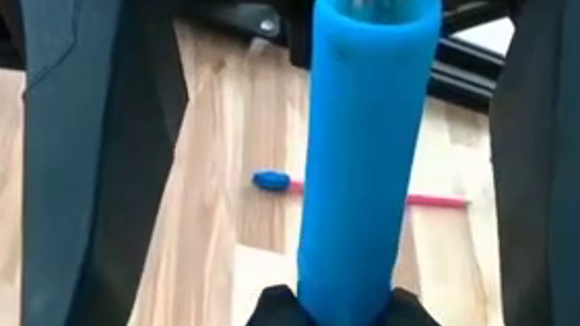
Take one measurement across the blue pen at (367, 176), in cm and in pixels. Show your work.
True size ≈ 1.3 cm
Endpoints: (307, 172), (407, 180)
Size in the image = √((407 - 307)² + (180 - 172)²) = 100 px
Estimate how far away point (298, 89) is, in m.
0.528
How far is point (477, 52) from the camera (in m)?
0.632
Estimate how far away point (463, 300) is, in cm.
46.5
